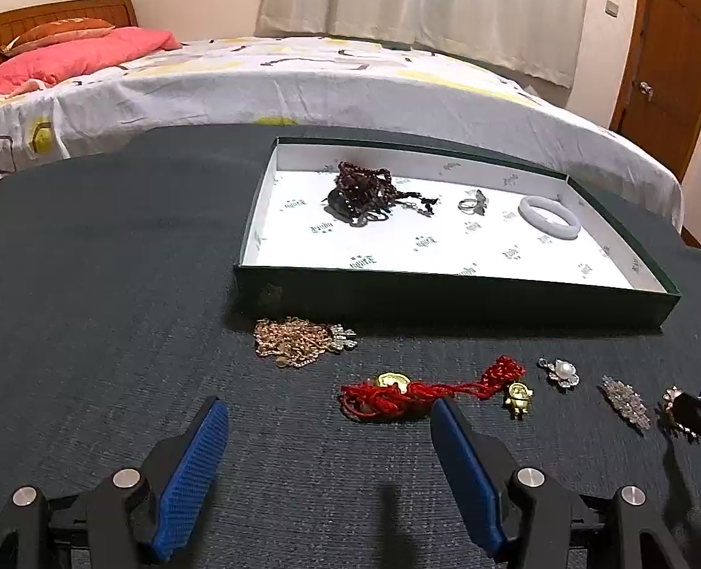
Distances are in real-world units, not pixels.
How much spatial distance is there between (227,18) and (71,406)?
2.16 meters

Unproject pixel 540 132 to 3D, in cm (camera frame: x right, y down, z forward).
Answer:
(32.7, -26.4, 55.0)

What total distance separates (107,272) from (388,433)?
8.04 inches

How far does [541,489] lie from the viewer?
67 millimetres

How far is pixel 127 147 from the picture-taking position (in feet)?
1.54

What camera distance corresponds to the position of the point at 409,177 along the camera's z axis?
14.46 inches

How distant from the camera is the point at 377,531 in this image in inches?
4.72

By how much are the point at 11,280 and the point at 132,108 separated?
51.6cm

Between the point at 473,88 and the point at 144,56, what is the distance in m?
1.22

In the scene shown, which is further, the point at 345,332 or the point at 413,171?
the point at 413,171

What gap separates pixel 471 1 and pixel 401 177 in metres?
1.75

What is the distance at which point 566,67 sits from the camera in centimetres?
154.5

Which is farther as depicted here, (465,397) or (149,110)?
(149,110)

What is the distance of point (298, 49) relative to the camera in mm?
1045

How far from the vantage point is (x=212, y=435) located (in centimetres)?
9.8

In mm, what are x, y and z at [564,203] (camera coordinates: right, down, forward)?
(248, -97, 381)

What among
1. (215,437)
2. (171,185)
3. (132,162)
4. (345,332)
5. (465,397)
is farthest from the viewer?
(132,162)

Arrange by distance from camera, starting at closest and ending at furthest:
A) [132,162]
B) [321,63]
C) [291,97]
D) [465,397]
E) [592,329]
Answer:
1. [465,397]
2. [592,329]
3. [132,162]
4. [291,97]
5. [321,63]

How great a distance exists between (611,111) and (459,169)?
2.20 m

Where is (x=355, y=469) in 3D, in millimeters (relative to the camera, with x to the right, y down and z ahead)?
(3, 75, 140)

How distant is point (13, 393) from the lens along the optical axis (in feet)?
0.44

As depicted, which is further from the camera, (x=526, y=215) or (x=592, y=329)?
(x=526, y=215)

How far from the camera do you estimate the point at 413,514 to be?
126 millimetres
